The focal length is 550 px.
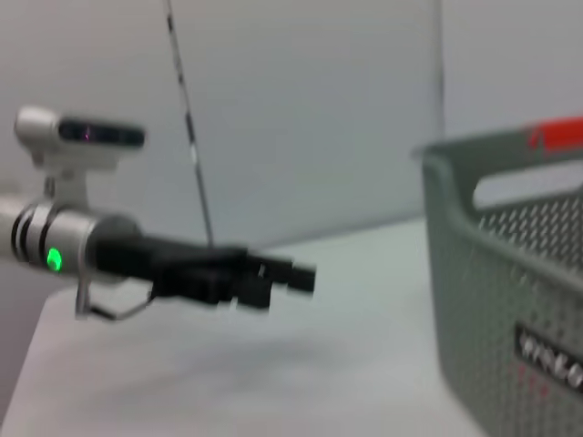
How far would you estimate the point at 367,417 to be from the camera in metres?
0.42

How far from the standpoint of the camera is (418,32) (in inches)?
31.14

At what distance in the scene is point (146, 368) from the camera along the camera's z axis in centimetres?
52.9

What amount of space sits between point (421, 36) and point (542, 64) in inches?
8.31

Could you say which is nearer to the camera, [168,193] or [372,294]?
[372,294]

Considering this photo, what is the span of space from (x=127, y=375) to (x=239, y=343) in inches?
4.24

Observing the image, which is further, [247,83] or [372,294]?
[247,83]

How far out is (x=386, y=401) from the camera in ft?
1.44

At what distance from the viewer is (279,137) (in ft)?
2.58

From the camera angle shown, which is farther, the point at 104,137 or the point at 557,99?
the point at 557,99

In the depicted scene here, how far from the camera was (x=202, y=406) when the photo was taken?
461 mm

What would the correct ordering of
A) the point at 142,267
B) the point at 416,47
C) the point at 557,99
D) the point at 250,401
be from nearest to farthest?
the point at 142,267 → the point at 250,401 → the point at 557,99 → the point at 416,47

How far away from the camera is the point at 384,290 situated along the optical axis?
2.067ft

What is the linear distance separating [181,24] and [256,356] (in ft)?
1.44

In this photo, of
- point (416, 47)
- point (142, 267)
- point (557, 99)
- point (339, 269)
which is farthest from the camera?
point (416, 47)

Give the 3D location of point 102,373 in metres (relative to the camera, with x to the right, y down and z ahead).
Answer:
(-0.185, 0.146, 0.529)

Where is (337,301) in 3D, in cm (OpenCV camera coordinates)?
(4.5, 9.1, 61.6)

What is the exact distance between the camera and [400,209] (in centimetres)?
86.1

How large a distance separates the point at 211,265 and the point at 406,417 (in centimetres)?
18.6

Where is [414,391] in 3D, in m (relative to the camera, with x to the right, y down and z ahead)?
(0.094, 0.137, 0.447)

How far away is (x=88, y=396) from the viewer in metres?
0.49

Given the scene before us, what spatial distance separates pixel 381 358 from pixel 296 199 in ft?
1.19

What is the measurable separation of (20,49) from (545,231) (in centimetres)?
62.6
